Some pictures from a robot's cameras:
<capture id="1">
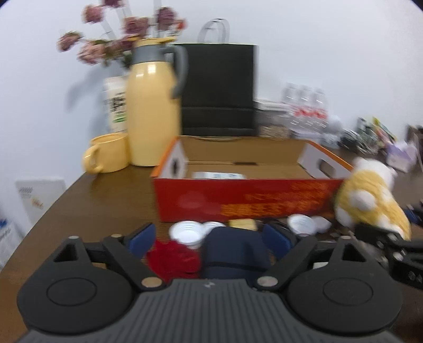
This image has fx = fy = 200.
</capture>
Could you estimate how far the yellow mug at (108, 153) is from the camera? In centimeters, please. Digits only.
41.2
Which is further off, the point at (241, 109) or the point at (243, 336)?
point at (241, 109)
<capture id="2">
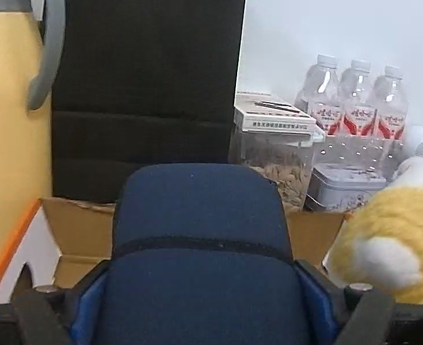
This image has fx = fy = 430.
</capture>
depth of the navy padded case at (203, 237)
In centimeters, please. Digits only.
13.3
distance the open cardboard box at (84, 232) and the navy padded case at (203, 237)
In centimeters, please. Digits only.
31.2
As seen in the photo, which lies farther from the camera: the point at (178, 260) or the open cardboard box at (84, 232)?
open cardboard box at (84, 232)
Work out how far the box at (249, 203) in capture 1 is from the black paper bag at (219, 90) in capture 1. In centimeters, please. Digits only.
40.5
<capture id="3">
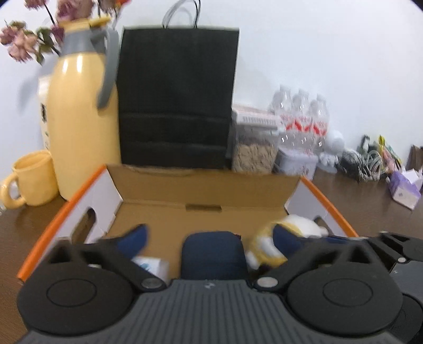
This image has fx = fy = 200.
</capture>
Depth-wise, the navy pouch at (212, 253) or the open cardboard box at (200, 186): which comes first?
navy pouch
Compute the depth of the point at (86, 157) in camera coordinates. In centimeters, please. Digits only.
27.0
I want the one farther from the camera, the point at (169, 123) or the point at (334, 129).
point at (334, 129)
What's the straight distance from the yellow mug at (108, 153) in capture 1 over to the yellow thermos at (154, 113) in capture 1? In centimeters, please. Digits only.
14.1
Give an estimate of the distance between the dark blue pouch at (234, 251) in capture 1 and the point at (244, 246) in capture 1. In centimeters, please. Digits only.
1.6
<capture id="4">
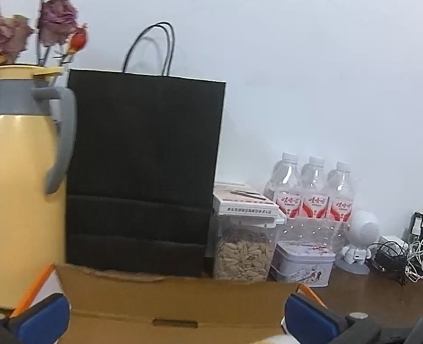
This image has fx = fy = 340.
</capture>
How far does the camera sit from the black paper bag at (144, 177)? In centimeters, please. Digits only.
52.5
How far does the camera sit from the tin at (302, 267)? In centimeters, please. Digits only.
56.8
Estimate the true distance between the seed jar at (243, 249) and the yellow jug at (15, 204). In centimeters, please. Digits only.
35.9
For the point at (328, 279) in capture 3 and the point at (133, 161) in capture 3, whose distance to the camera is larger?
point at (133, 161) in capture 3
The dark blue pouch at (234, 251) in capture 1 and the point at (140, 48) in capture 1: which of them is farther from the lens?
point at (140, 48) in capture 1
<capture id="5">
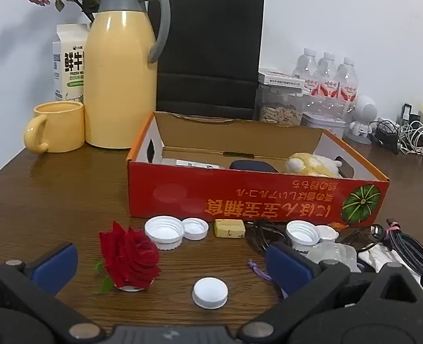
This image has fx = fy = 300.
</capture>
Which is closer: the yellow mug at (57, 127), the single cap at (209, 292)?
single cap
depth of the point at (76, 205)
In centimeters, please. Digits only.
33.9
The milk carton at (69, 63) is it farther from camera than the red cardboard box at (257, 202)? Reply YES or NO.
YES
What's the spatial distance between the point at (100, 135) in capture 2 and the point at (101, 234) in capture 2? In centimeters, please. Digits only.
16.1
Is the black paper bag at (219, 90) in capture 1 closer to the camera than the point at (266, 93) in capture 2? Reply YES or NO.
YES
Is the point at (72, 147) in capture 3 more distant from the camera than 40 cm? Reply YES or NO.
NO
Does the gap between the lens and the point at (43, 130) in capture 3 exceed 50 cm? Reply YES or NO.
NO
